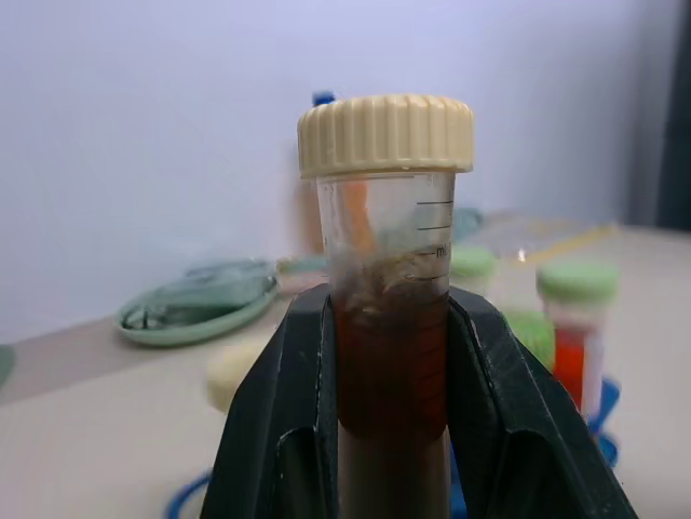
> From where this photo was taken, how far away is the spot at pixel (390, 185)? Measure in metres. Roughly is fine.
It's 0.07m away.
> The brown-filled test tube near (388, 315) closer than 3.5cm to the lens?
no
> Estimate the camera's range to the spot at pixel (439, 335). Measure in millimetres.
Estimated at 80mm.
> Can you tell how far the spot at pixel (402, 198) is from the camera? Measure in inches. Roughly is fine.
Depth: 3in.
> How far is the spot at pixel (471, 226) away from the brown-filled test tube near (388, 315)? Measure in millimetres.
Around 685mm.
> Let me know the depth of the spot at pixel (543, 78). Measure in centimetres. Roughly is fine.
It's about 82cm away.
